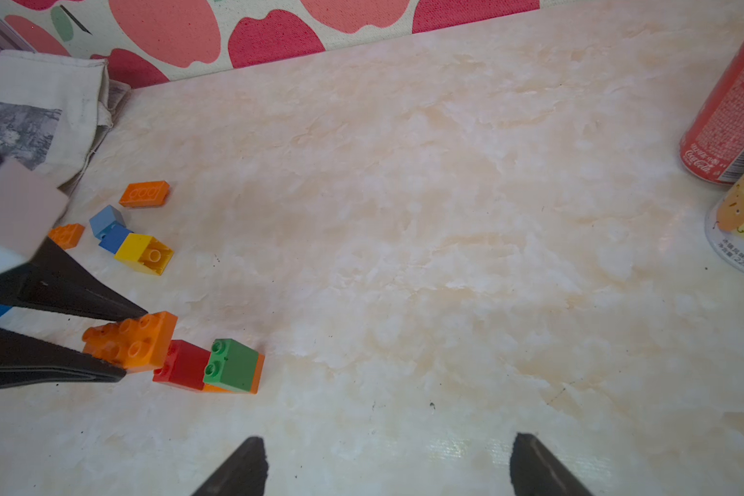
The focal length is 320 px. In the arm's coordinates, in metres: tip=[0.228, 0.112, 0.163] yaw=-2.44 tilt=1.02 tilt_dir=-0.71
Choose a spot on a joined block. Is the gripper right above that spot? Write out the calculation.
Joined block: at (211, 366)
Where the gripper would land: (439, 468)
Error right in the picture ≈ -0.165 m
Error up in the picture ≈ 0.062 m
Picture right, in the arm's axes = (cos(yaw), sin(yaw)) = (cos(-2.44), sin(-2.44)) = (-0.764, -0.645)
Picture up, in the arm's axes = (-sin(yaw), cos(yaw)) = (0.645, -0.764)
Move = error right × picture right + error up × picture up = -0.165 × (-0.764, -0.645) + 0.062 × (0.645, -0.764) = (0.166, 0.059) m
Goal = tip + move = (0.228, 0.112) + (0.166, 0.059) = (0.394, 0.171) m
Length of the move = √(0.166² + 0.059²) = 0.176 m
Lined up (within 0.02 m)? 0.176 ≥ 0.02, so no
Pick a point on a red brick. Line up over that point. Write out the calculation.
Red brick: at (181, 366)
Where the gripper would land: (439, 468)
Error right in the picture ≈ -0.187 m
Error up in the picture ≈ 0.061 m
Picture right, in the arm's axes = (cos(yaw), sin(yaw)) = (cos(-2.44), sin(-2.44)) = (-0.764, -0.645)
Picture up, in the arm's axes = (-sin(yaw), cos(yaw)) = (0.645, -0.764)
Move = error right × picture right + error up × picture up = -0.187 × (-0.764, -0.645) + 0.061 × (0.645, -0.764) = (0.182, 0.074) m
Goal = tip + move = (0.228, 0.112) + (0.182, 0.074) = (0.410, 0.186) m
Length of the move = √(0.182² + 0.074²) = 0.196 m
Lined up before the move (within 0.02 m)? 0.196 ≥ 0.02, so no
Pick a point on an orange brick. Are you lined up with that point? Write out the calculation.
Orange brick: at (131, 340)
Where the gripper would land: (439, 468)
Error right in the picture ≈ -0.156 m
Error up in the picture ≈ 0.055 m
Picture right, in the arm's axes = (cos(yaw), sin(yaw)) = (cos(-2.44), sin(-2.44)) = (-0.764, -0.645)
Picture up, in the arm's axes = (-sin(yaw), cos(yaw)) = (0.645, -0.764)
Move = error right × picture right + error up × picture up = -0.156 × (-0.764, -0.645) + 0.055 × (0.645, -0.764) = (0.155, 0.059) m
Goal = tip + move = (0.228, 0.112) + (0.155, 0.059) = (0.383, 0.171) m
Length of the move = √(0.155² + 0.059²) = 0.166 m
Lined up (within 0.02 m)? 0.166 ≥ 0.02, so no
